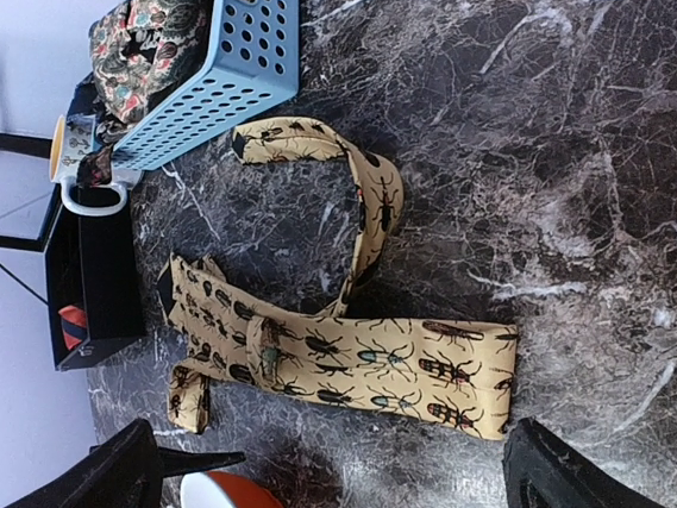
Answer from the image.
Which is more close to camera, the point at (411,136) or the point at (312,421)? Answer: the point at (411,136)
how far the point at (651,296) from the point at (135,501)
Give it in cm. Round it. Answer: approx. 20cm
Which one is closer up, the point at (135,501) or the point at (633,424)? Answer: the point at (135,501)
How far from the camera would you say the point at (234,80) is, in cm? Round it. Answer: approx. 24cm
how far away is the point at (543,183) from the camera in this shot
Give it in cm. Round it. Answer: approx. 17cm
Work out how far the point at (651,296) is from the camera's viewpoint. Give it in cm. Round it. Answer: approx. 14cm
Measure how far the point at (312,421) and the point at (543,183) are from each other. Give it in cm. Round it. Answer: approx. 21cm
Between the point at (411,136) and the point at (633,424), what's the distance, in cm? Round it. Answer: approx. 19cm
